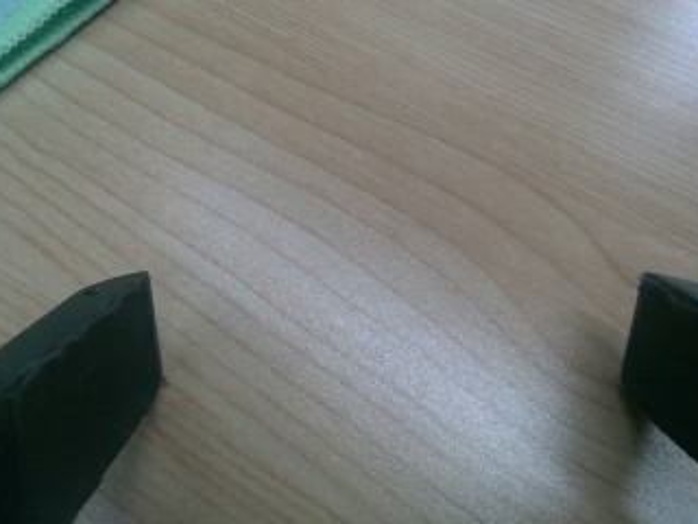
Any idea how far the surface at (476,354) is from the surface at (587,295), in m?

0.029 m.

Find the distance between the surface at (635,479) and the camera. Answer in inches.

3.4 in.

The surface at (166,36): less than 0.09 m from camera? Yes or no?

No.

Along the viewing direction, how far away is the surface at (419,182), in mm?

117 mm.

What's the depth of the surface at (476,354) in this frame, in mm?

98 mm.

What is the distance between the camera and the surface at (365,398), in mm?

94 mm.

